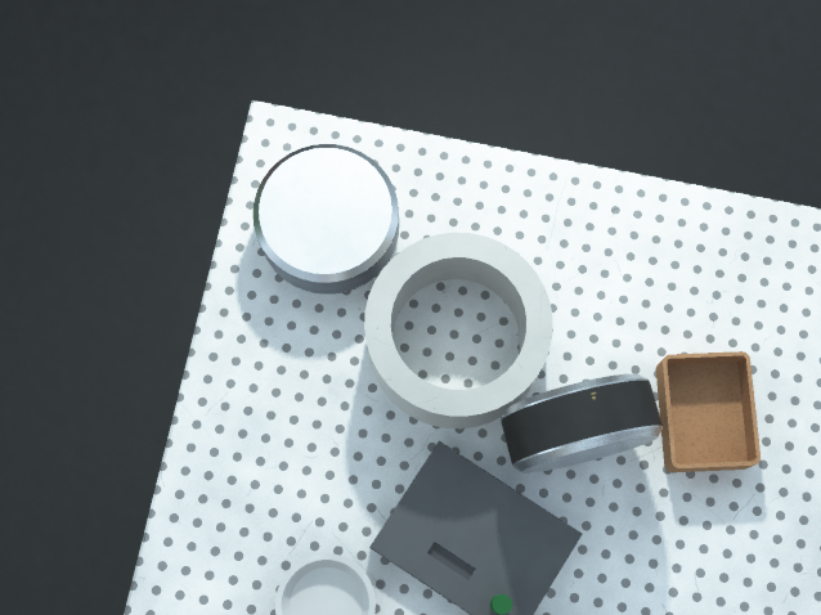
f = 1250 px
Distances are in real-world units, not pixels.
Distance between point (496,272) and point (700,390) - 14.2 cm
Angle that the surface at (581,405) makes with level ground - 7°
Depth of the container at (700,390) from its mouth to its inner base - 1.9 cm
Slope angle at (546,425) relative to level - 34°
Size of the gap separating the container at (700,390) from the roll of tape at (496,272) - 6.7 cm
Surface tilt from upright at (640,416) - 52°
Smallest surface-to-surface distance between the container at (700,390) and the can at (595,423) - 1.3 cm
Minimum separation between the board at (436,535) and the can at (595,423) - 1.4 cm
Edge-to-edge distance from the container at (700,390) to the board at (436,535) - 6.4 cm
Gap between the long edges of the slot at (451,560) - 0.8 cm
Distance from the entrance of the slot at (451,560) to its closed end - 0.3 cm
